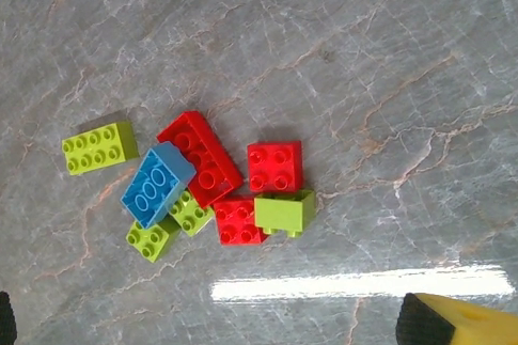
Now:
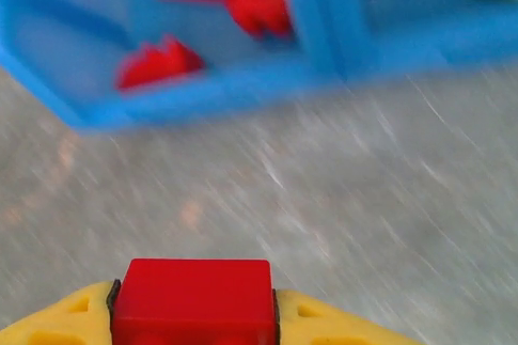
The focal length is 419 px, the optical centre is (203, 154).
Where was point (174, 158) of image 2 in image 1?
out of view
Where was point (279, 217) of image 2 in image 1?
out of view
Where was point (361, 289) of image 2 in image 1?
[164, 20]
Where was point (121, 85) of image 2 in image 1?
out of view
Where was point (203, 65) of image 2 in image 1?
out of view
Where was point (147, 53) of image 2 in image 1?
out of view
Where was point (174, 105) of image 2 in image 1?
out of view
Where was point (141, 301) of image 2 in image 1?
on the gripper
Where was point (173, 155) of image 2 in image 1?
out of view
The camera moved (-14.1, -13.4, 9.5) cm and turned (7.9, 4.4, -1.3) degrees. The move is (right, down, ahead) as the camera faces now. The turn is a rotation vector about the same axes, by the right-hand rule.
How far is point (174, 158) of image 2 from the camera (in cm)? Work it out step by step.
Same point in image 1: out of view, so can't triangulate
Depth by eye ≈ 28.1 cm
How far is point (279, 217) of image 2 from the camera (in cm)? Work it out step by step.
Same point in image 1: out of view, so can't triangulate
Depth by eye ≈ 25.1 cm
